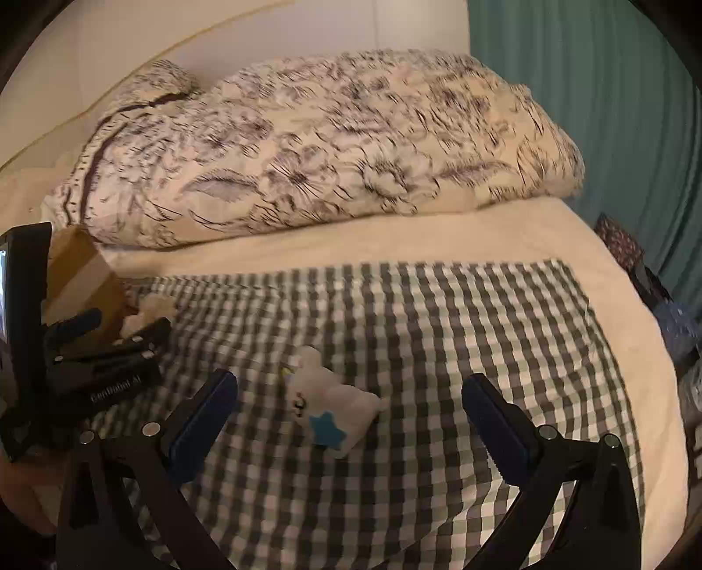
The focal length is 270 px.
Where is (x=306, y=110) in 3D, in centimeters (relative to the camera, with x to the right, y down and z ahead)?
(-6.6, -28.0, 34.0)

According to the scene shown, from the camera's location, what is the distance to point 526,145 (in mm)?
311

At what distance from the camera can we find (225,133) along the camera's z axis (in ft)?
1.034

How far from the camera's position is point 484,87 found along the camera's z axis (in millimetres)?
332

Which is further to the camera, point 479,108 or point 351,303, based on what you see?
point 479,108

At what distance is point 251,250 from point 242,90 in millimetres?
345

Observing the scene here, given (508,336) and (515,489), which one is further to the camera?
(508,336)

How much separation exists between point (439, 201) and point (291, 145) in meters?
0.213

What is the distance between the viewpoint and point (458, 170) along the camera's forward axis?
317 millimetres

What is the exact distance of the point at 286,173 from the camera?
31.5 cm

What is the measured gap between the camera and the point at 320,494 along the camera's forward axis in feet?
0.467

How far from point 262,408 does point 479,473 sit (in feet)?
0.541

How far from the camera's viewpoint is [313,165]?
313 millimetres

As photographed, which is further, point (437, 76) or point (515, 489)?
point (437, 76)

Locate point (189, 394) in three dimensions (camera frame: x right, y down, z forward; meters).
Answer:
(-0.145, 0.090, 0.202)

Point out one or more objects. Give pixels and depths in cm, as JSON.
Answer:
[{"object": "white plush", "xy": [334, 404], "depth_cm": 14.8}]

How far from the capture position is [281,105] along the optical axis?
0.368 metres

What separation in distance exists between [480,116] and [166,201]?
1.632 ft
